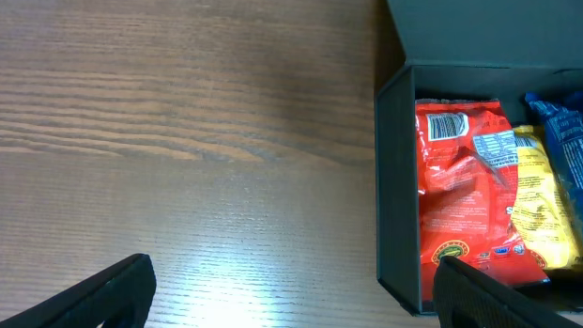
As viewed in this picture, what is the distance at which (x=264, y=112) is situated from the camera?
0.30m

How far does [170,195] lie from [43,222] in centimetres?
11.9

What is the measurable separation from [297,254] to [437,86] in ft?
0.64

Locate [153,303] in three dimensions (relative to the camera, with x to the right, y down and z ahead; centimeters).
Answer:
(-12.7, 12.8, 27.9)

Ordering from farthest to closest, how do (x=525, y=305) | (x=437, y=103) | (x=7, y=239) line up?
1. (x=7, y=239)
2. (x=437, y=103)
3. (x=525, y=305)

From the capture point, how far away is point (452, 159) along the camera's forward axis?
0.787 feet

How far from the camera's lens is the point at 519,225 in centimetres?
25.6

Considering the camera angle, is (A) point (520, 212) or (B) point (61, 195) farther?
(B) point (61, 195)

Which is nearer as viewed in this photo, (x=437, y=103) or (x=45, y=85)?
(x=437, y=103)

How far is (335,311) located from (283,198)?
0.382ft

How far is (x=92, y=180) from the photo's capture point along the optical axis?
28.6 cm

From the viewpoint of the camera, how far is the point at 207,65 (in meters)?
0.30

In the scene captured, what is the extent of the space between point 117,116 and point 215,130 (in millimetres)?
95

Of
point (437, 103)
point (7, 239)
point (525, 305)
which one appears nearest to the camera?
point (525, 305)

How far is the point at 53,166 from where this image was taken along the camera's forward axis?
0.28 meters

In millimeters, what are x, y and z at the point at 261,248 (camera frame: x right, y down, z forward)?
(-28, 79, 287)

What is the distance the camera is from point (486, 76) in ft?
0.79

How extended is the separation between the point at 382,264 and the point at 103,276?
0.827 ft

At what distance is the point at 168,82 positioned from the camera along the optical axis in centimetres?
29.6

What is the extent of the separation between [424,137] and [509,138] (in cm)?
7.8

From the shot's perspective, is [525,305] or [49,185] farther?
[49,185]

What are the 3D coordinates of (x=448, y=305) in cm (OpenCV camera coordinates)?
(4.5, 4.1, 8.7)

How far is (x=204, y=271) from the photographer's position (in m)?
0.28
